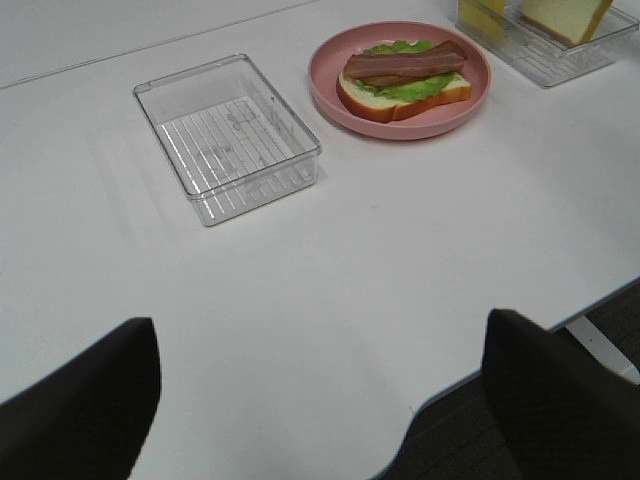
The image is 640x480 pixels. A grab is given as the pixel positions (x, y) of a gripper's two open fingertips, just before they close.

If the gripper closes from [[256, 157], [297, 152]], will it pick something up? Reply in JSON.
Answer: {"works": false, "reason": "too_narrow"}

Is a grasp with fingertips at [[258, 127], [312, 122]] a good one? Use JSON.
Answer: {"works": true}

